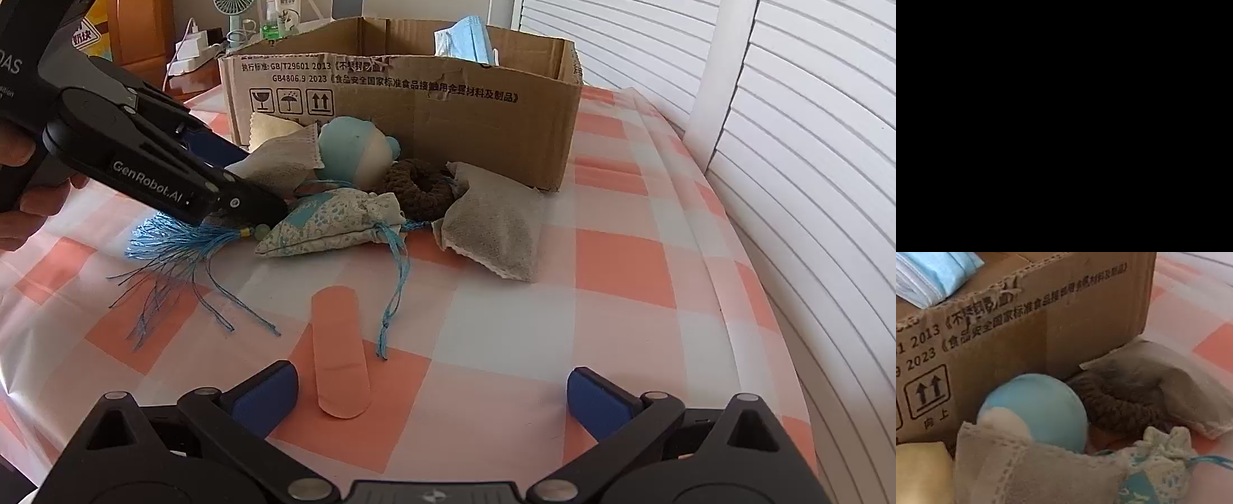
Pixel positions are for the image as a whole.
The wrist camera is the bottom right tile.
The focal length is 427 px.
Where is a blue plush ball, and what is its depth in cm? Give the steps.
Location: (1038, 407)
Edges: (989, 394), (1087, 420)
Size in pixels = sqrt((1087 - 989)^2 + (420 - 394)^2) = 101 px
Real size ≈ 4.2 cm
Distance = focal length * real size / size in pixels = 427 * 4.2 / 101 = 17.8 cm
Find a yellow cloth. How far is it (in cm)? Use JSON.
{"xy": [900, 499], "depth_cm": 16.0}
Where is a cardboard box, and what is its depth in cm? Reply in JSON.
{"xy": [986, 379], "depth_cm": 19.0}
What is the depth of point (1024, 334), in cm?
18.9
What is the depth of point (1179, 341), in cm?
26.7
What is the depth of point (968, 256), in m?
0.275
